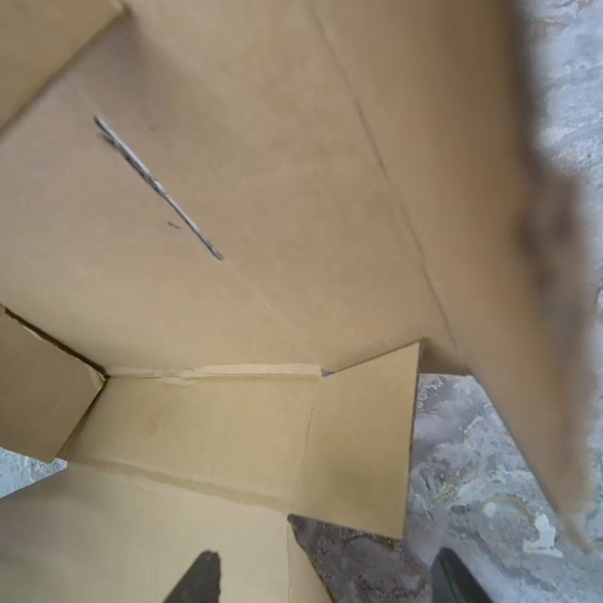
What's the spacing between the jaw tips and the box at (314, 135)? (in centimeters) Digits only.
8.9
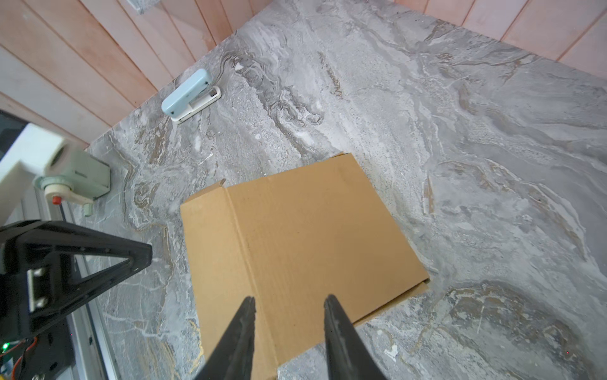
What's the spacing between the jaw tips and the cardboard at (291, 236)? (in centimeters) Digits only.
10.1
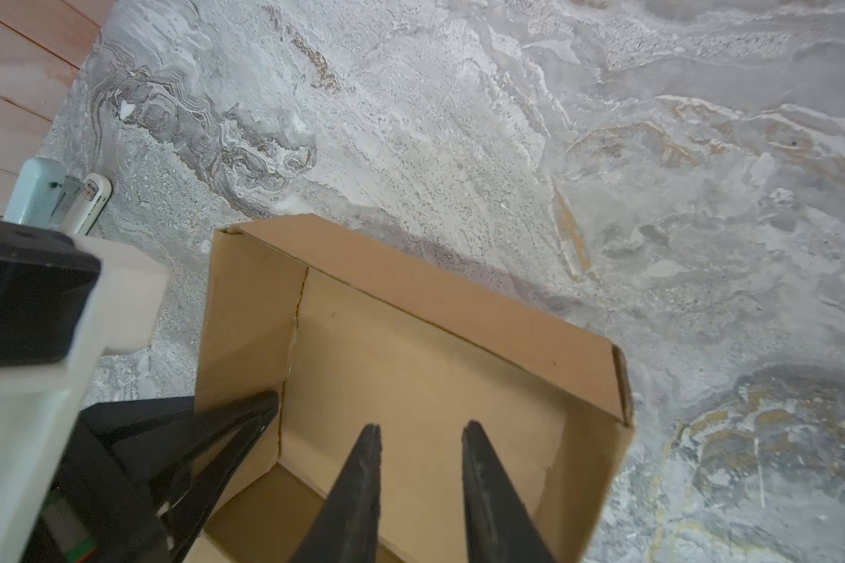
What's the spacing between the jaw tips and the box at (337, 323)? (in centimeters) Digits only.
10.6
